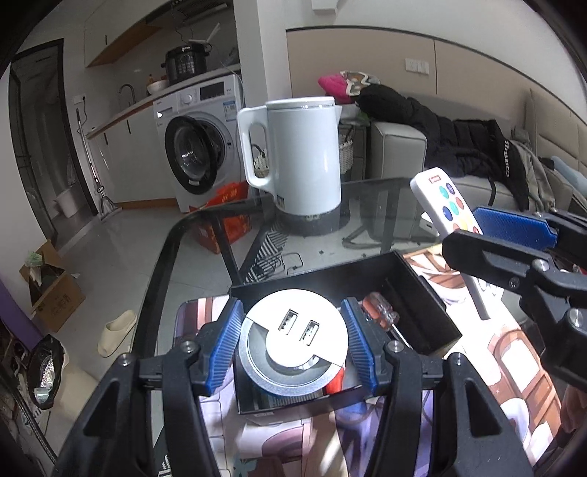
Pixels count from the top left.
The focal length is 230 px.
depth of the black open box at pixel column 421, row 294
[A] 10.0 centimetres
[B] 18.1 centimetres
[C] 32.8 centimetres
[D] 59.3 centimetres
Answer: [B] 18.1 centimetres
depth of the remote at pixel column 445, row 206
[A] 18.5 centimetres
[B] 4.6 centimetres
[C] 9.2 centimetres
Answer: [C] 9.2 centimetres
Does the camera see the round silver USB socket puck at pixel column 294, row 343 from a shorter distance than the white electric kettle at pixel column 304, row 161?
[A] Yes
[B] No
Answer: [A] Yes
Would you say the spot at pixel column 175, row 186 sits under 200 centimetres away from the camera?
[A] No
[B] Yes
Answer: [B] Yes
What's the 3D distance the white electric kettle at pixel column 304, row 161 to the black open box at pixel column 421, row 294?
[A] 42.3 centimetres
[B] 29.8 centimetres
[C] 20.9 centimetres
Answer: [B] 29.8 centimetres
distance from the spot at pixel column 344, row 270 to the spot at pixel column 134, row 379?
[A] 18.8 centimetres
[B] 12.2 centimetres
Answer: [A] 18.8 centimetres
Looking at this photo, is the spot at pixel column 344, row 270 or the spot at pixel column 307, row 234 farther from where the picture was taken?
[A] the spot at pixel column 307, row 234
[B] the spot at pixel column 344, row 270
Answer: [A] the spot at pixel column 307, row 234
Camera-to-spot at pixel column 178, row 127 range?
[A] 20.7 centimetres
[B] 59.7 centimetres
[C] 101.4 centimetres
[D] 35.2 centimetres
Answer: [C] 101.4 centimetres
